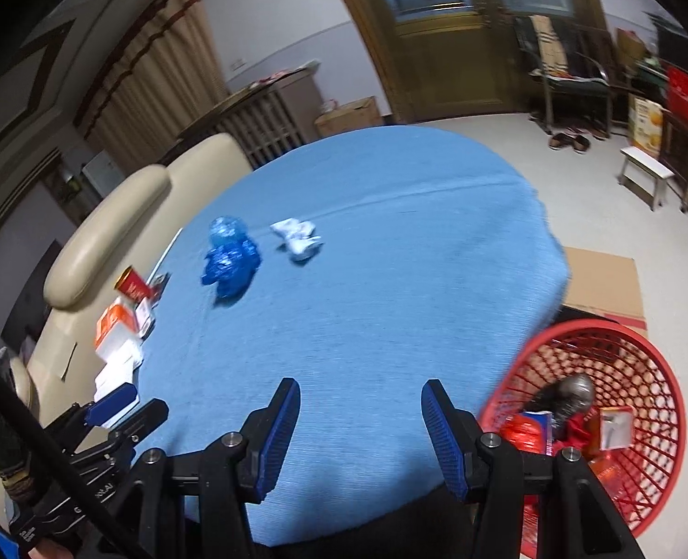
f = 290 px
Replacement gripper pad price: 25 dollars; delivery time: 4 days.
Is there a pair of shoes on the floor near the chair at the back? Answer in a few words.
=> Yes, there is.
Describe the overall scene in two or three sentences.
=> A blue-covered surface fills the middle of a room, with a few crumpled items on it and a cream padded seat along its left side. Black gripper fingers with blue pads reach in from the bottom, and a red plastic basket holding assorted items sits at the lower right. A door, a chair and curtains are visible in the background.
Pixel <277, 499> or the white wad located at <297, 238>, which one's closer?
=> Pixel <277, 499>.
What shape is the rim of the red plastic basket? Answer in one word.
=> Round
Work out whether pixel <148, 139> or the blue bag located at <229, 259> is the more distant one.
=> Pixel <148, 139>.
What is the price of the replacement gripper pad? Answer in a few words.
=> 25 dollars
